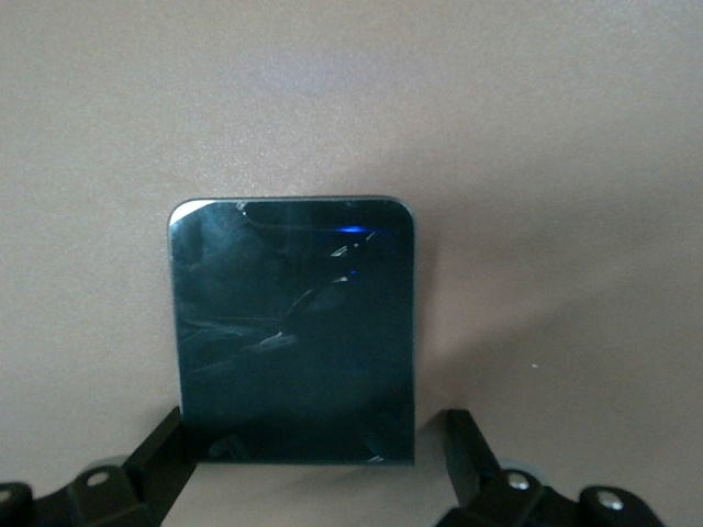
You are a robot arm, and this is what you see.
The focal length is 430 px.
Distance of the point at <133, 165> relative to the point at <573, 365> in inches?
6.4
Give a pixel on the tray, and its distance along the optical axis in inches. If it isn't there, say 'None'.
None
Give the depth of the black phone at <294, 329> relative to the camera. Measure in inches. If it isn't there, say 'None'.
5.0
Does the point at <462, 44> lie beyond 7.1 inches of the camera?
No.
